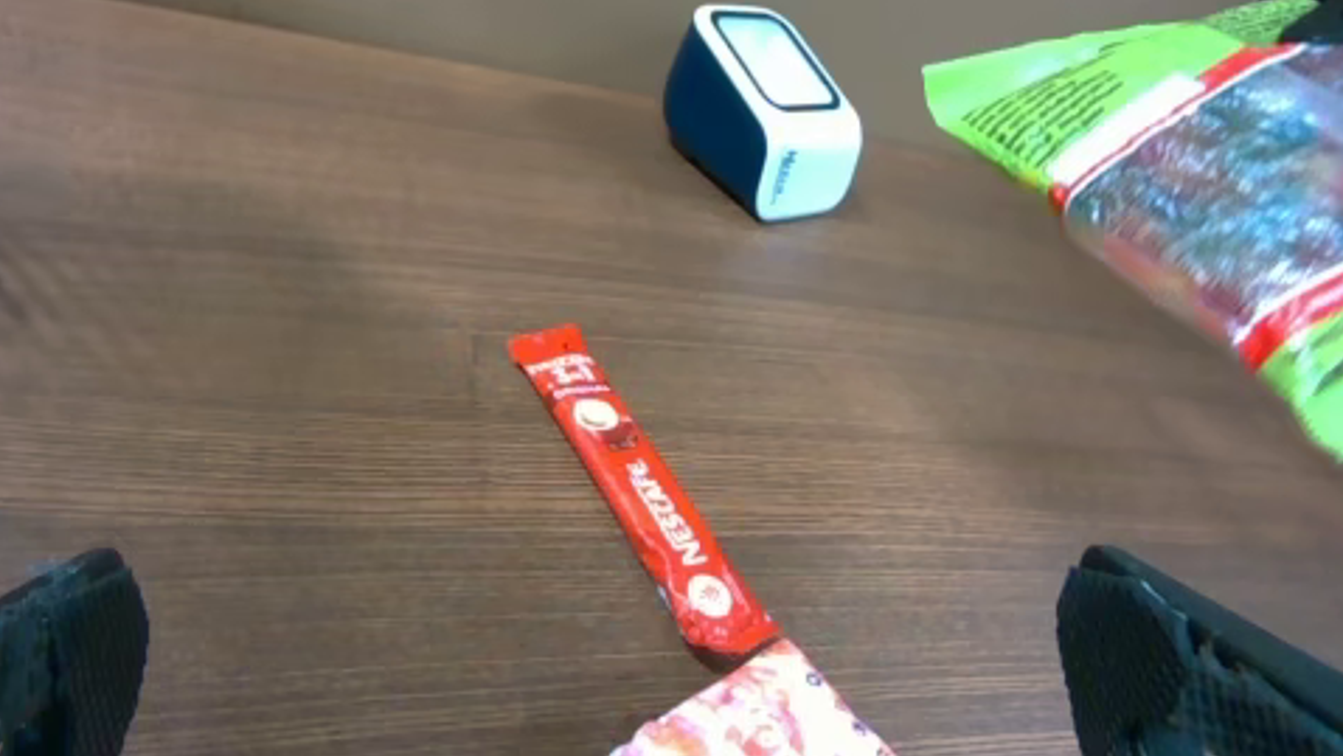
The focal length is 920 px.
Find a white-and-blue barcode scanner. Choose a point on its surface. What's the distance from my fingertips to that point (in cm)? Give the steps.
Where the fingertips would meet: pixel (599, 599), depth ≈ 9.5 cm
White-and-blue barcode scanner: pixel (762, 119), depth ≈ 51.8 cm
Forward = object depth - fingertip depth = 51.8 - 9.5 = 42.3 cm
Right of the fingertips ≈ 8.9 cm
Down from the fingertips ≈ -12.3 cm
Total distance = sqrt(forward^2 + right^2 + down^2) = sqrt(42.3^2 + 8.9^2 + (-12.3)^2) = 44.9 cm
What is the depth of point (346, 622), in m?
0.263
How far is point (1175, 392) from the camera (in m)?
0.527
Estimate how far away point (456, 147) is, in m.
0.513
